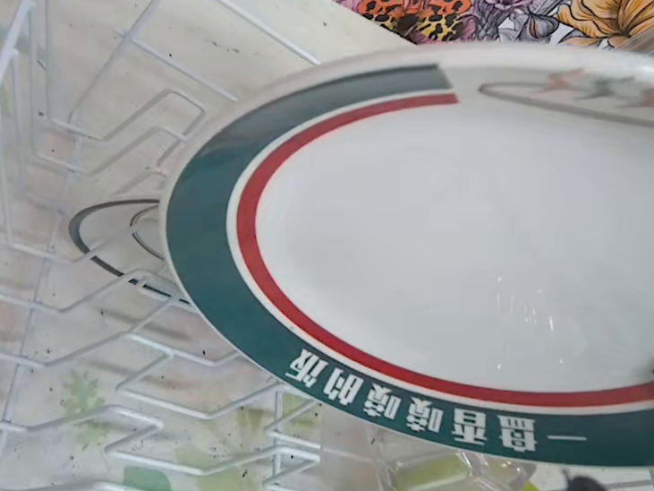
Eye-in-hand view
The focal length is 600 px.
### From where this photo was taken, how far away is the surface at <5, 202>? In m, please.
0.303 m

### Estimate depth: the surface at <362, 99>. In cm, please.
14.0 cm

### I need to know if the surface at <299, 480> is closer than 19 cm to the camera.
nope

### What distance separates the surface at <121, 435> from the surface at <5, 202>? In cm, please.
12.8 cm

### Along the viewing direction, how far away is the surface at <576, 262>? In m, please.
0.192 m

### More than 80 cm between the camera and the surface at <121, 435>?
nope

